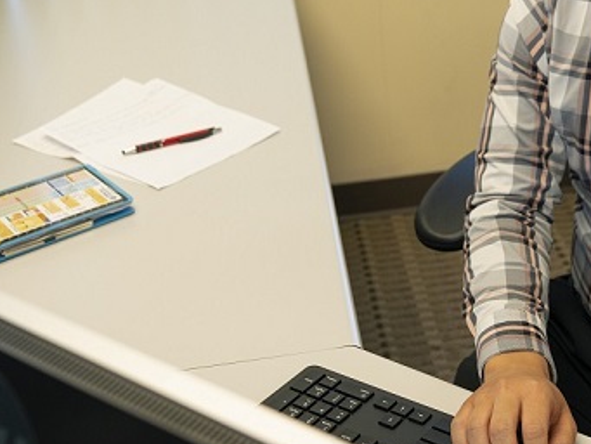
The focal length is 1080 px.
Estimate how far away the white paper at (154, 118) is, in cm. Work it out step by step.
Edge pixels: (16, 142), (277, 127)
Physical span across the view ≈ 37.0 cm
Span in pixels = √((277 − 16)² + (142 − 127)²) = 261 px
Distance from the camera = focal length × physical span / span in pixels = 1080 × 37.0 / 261 = 153.1 cm
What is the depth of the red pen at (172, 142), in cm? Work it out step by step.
Edge pixels: (123, 152), (221, 130)
Physical span across the view ≈ 13.8 cm
Span in pixels = √((221 − 123)² + (152 − 130)²) = 100 px
Distance from the camera = focal length × physical span / span in pixels = 1080 × 13.8 / 100 = 149.0 cm
